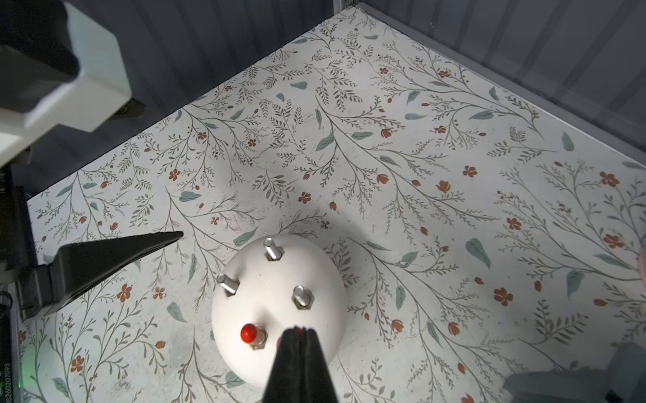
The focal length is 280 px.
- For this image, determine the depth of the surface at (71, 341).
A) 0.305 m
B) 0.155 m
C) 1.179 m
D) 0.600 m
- A
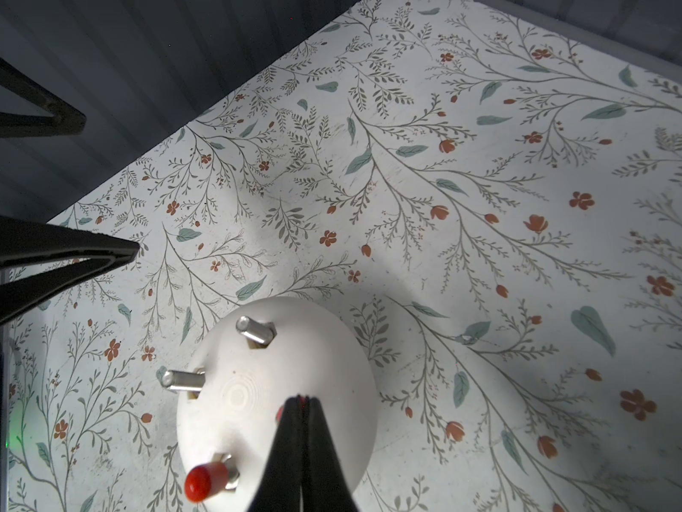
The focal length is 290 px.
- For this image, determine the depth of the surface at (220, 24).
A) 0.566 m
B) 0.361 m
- B
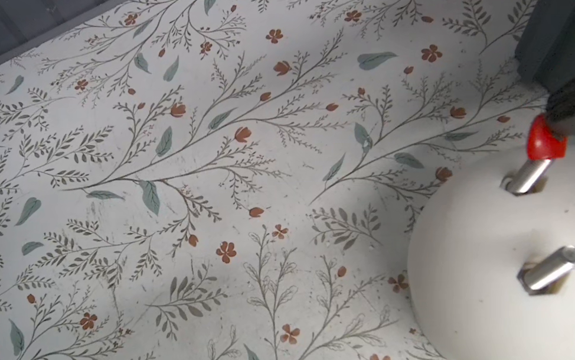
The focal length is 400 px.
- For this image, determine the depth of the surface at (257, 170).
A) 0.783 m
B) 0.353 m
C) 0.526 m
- B
